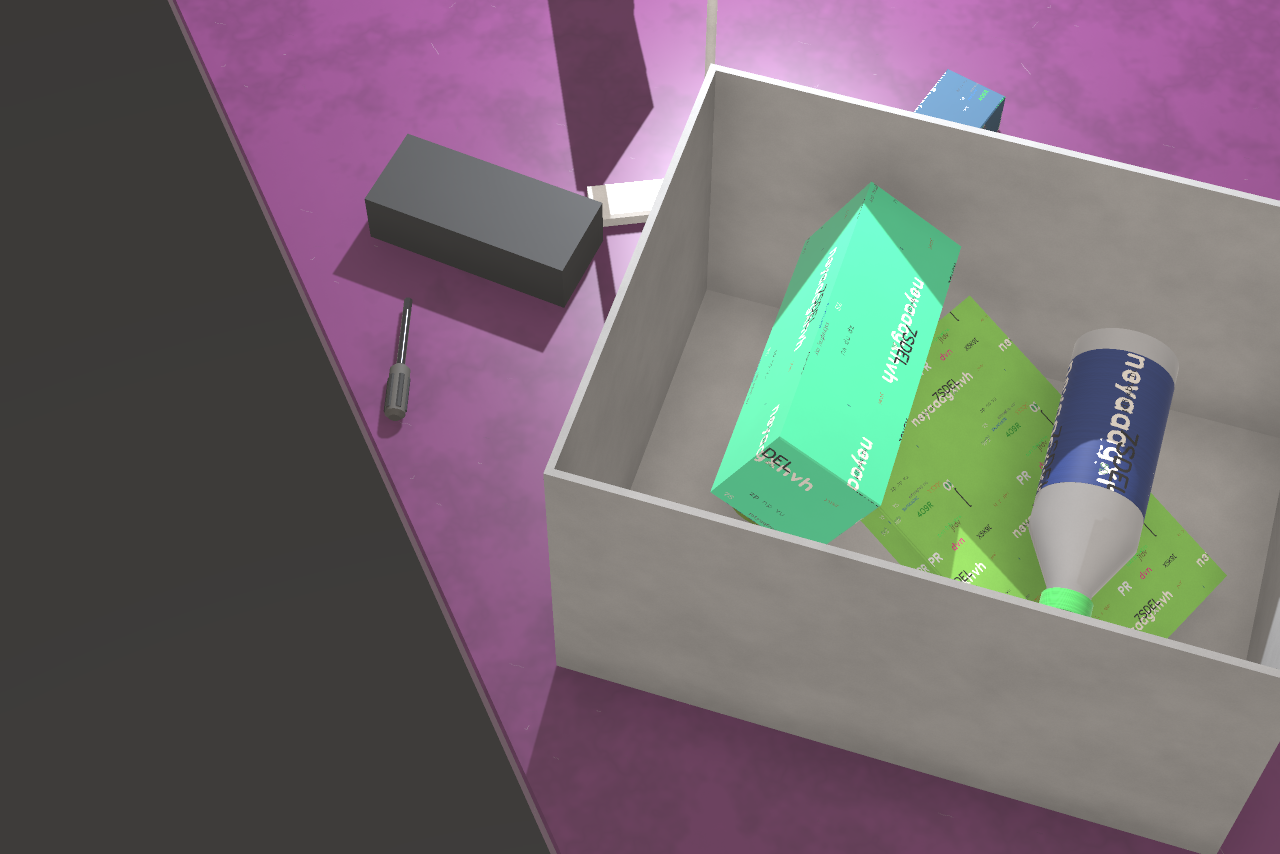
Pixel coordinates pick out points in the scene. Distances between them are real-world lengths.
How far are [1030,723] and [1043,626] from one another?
108 mm

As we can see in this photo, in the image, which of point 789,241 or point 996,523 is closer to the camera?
point 996,523

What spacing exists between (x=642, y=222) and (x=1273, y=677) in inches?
23.32

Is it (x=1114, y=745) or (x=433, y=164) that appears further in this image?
(x=433, y=164)

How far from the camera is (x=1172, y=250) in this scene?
132.6cm

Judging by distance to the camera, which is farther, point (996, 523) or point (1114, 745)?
point (996, 523)

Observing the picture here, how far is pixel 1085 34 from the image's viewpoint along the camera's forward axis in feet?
5.364

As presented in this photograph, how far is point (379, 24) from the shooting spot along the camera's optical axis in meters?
1.640

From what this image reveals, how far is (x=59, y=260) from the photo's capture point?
240.5cm

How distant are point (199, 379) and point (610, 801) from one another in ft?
3.729

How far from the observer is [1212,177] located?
61.49 inches

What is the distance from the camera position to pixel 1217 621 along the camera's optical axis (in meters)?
1.368

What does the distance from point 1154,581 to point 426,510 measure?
45.0 cm

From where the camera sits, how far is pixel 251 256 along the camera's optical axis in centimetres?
240.8

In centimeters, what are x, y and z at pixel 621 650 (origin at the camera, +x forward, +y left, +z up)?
(131.1, 1.1, -13.1)

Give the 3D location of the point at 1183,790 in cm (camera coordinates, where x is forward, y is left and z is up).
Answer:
(123.4, -29.9, -20.0)

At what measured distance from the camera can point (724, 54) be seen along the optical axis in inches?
63.95
